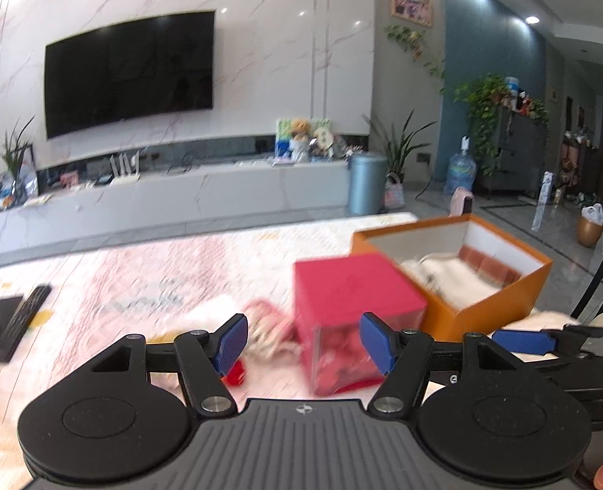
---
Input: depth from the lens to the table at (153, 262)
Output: Approximately 21.2 inches.
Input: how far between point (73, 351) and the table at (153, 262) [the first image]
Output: Approximately 10.2 inches.
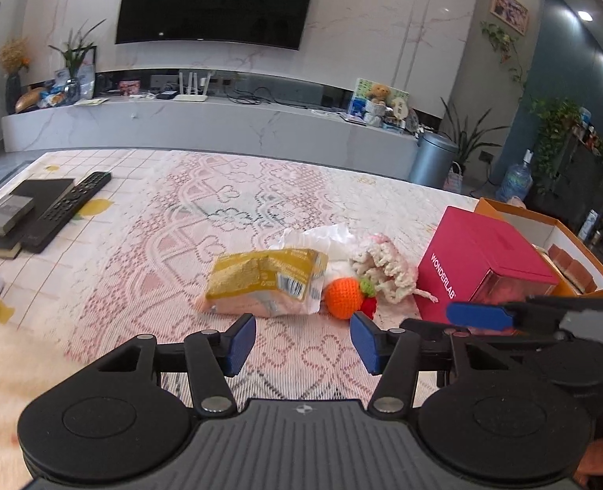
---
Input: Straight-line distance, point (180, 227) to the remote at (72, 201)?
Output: Approximately 7.4 inches.
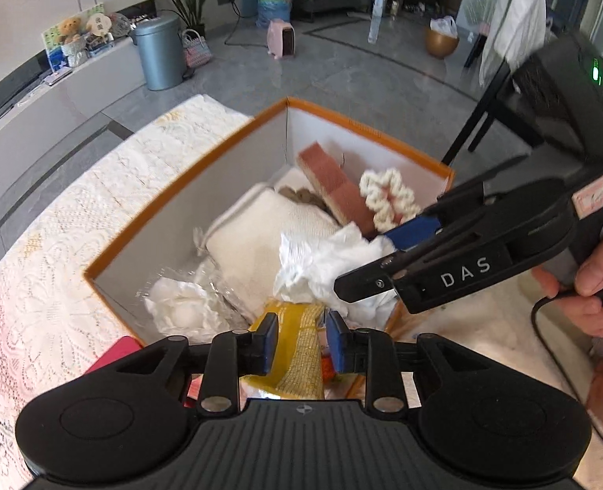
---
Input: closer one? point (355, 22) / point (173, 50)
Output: Point (173, 50).
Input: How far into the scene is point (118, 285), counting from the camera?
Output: Approximately 8.0 inches.
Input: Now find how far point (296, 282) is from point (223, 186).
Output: Approximately 5.7 inches.
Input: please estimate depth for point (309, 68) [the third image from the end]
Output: Approximately 68.7 inches.
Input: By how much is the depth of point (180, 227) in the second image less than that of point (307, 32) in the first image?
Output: 49.5 inches.
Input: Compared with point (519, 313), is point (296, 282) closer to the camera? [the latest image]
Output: Yes.
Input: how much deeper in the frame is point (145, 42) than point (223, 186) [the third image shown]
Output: Approximately 29.0 inches.
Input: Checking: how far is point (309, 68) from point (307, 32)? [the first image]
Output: Approximately 11.1 inches.
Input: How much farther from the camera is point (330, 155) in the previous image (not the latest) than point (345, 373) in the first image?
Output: 57.2 inches.
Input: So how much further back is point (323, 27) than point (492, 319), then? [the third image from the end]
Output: Approximately 51.8 inches.
